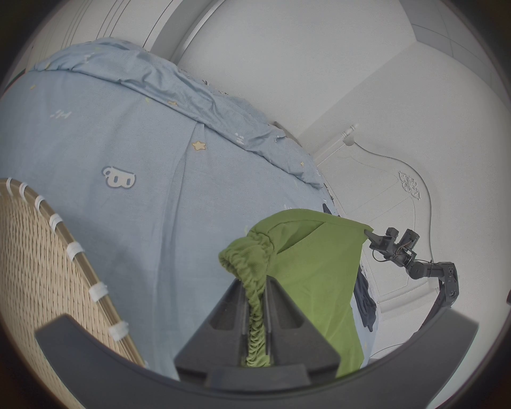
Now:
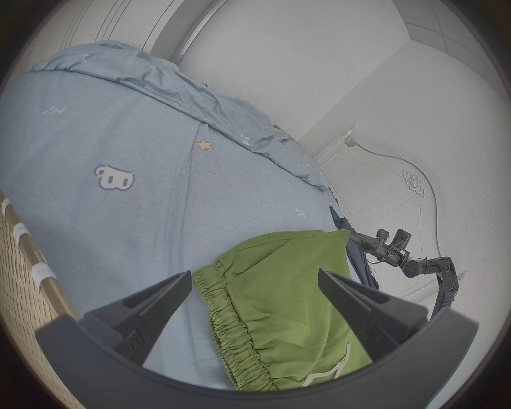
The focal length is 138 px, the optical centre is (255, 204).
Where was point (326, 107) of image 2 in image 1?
[327, 105]
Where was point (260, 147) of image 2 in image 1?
[254, 145]
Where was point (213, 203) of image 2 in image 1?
[203, 199]
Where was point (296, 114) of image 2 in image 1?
[296, 111]
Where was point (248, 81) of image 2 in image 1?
[249, 77]
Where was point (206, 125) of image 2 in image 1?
[202, 125]
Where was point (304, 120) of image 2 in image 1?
[304, 117]
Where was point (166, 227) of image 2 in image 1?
[162, 219]
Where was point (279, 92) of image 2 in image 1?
[280, 89]
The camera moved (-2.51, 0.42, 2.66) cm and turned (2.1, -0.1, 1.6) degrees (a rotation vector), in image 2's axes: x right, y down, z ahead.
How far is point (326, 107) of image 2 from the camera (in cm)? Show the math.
Match in image 1: (327, 105)
Lens distortion: too large to triangulate
Depth ≈ 130.1 cm
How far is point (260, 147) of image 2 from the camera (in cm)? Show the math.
Match in image 1: (254, 145)
Lens distortion: small
Without the rotation = (254, 145) rotated by (-2.1, 0.1, -1.6) degrees = (253, 151)
Disparity in x = 253 - 260 = -7 px, too small to triangulate
Depth ≈ 44.6 cm
